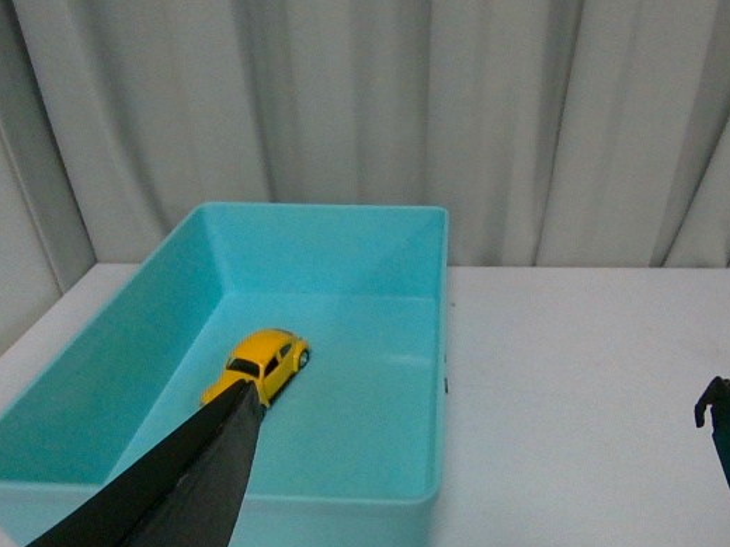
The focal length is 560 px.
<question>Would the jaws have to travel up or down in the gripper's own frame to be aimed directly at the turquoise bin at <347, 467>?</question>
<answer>down</answer>
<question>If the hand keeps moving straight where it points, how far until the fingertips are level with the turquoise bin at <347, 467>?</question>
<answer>18.9 cm</answer>
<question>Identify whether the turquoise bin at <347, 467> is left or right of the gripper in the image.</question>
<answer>left</answer>
